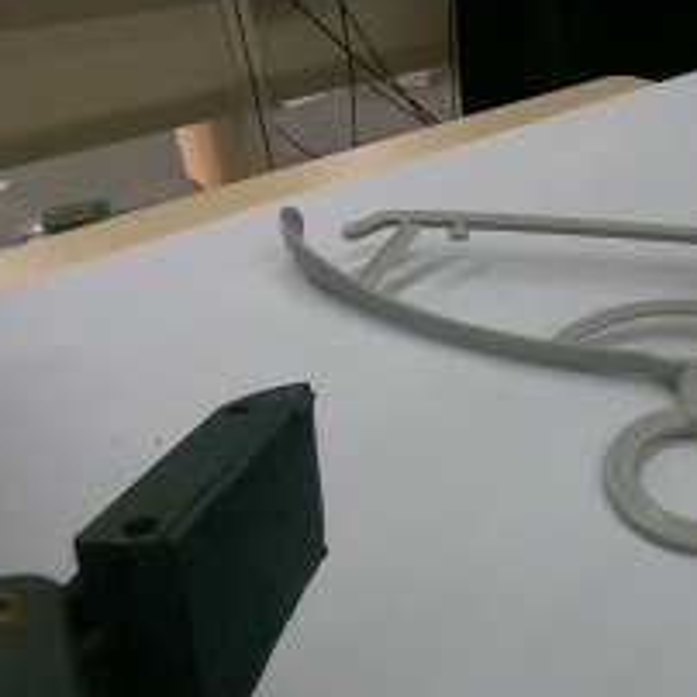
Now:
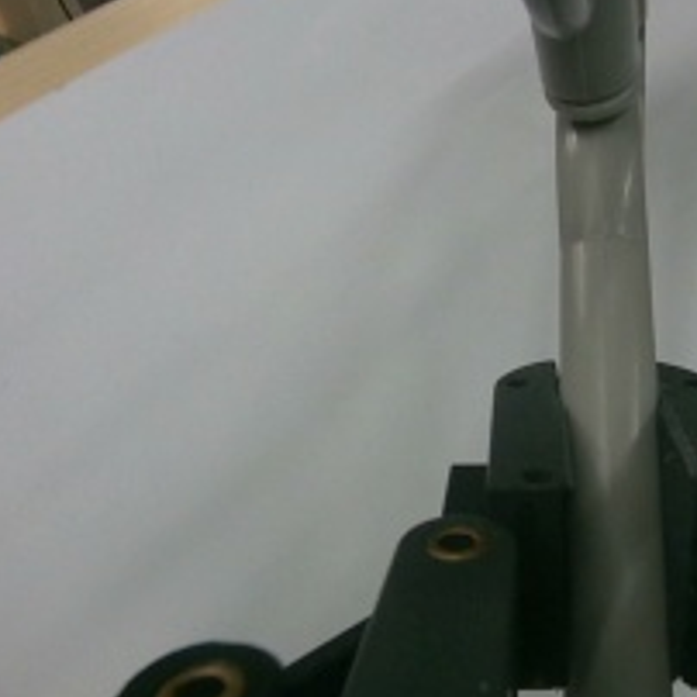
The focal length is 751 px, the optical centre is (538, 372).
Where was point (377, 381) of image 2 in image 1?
[494, 409]
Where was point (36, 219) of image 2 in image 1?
[260, 270]
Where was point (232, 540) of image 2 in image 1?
[359, 491]
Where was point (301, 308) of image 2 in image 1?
[444, 354]
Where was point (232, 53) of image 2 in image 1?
[426, 190]
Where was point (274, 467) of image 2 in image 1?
[401, 451]
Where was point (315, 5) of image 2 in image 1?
[494, 169]
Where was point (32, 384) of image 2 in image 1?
[233, 369]
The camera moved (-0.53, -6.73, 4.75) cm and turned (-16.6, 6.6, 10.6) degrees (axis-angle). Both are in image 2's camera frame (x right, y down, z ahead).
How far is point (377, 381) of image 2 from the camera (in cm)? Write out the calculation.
Same point in image 1: (494, 409)
Lens distortion: small
Without the rotation = (494, 409) rotated by (16.6, -6.6, -10.6) degrees = (391, 204)
Parallax in y = 204 − 381 = -177 px
Pixels from centre = 204 − 372 = -168 px
Depth = (focal length × move down − pixels from centre × move ahead) / parallax = (751 × (-6.73) − (-168) × 4.75) / (-177) = (-5054.23 − (-798)) / (-177) = -4256.23 / (-177) = 24.0 cm
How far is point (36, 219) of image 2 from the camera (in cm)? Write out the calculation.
Same point in image 1: (260, 270)
Lens distortion: small
Without the rotation = (260, 270) rotated by (16.6, -6.6, -10.6) degrees = (92, 92)
Parallax in y = 92 − 219 = -127 px
Pixels from centre = 92 − 372 = -280 px
Depth = (focal length × move down − pixels from centre × move ahead) / parallax = (751 × (-6.73) − (-280) × 4.75) / (-127) = (-5054.23 − (-1330)) / (-127) = -3724.23 / (-127) = 29.3 cm
